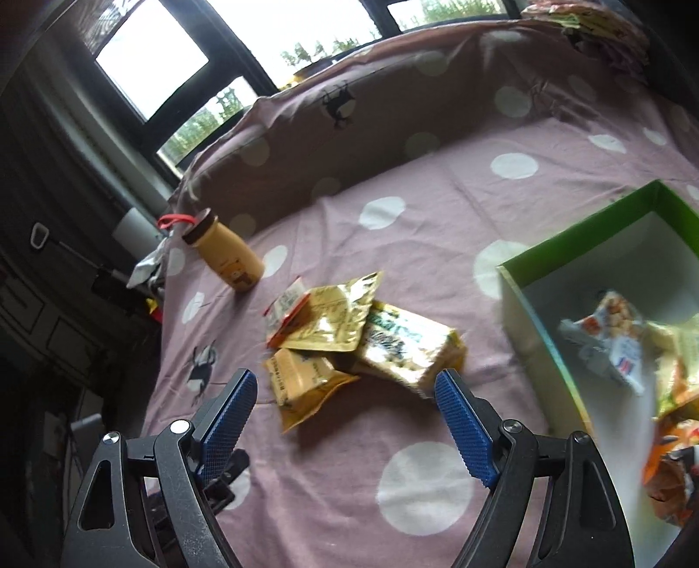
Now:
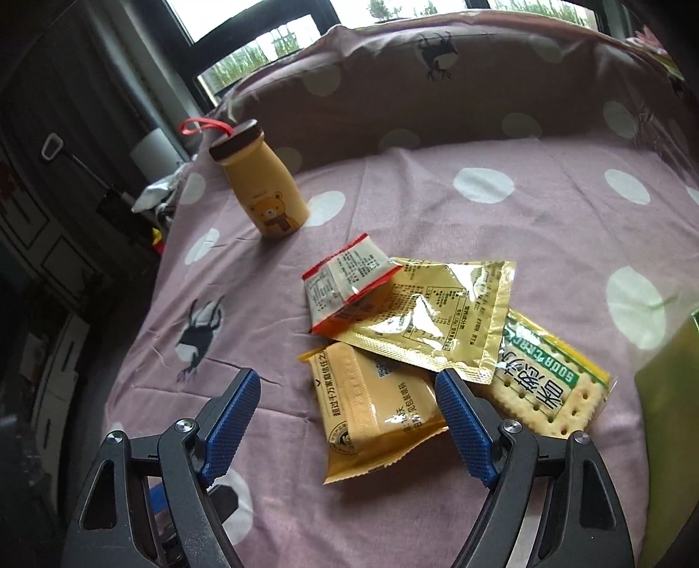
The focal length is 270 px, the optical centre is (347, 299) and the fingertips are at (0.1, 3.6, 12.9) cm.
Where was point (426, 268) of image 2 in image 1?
[326, 291]
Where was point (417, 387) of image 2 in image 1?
[321, 362]
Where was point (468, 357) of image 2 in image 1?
[345, 338]
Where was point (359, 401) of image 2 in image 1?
[293, 379]
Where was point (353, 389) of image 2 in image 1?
[289, 372]
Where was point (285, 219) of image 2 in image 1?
[247, 276]
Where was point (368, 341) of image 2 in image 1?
[295, 343]
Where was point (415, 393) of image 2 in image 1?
[320, 366]
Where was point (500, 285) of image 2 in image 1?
[369, 290]
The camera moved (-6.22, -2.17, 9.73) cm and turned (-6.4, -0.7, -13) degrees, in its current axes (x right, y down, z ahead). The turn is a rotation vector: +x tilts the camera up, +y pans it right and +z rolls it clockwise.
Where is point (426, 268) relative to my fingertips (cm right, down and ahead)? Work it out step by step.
In image 1: (326, 291)
Lens distortion: small
Without the rotation = (326, 291) rotated by (6.4, 0.7, 13) degrees = (335, 257)
Parallax in x = 335 - 426 = -91 px
Pixels from centre = 335 - 347 = -12 px
Depth = (focal length * move right - pixels from centre * move ahead) / parallax = (270 * (-6.22) - (-12) * 9.73) / (-91) = (-1679.4 - (-116.76)) / (-91) = -1562.64 / (-91) = 17.2 cm
Right of the camera: about 5.2 cm
Down from the camera: about -2.0 cm
Offset = (right, down, depth) - fingertips = (5.2, -2.0, 17.2) - (0.1, 3.6, 12.9) = (5.1, -5.6, 4.3) cm
Would the fingertips close on that exact spot? no
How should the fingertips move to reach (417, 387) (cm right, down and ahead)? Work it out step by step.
In image 1: (321, 362)
Lens distortion: small
Without the rotation = (321, 362) rotated by (6.4, 0.7, 13) degrees = (315, 324)
Parallax in x = 315 - 417 = -102 px
Pixels from centre = 315 - 347 = -32 px
Depth = (focal length * move right - pixels from centre * move ahead) / parallax = (270 * (-6.22) - (-32) * 9.73) / (-102) = (-1679.4 - (-311.36)) / (-102) = -1368.04 / (-102) = 13.4 cm
Right of the camera: about 3.7 cm
Down from the camera: about 4.7 cm
Offset = (right, down, depth) - fingertips = (3.7, 4.7, 13.4) - (0.1, 3.6, 12.9) = (3.6, 1.1, 0.5) cm
Would the fingertips close on that exact spot? maybe
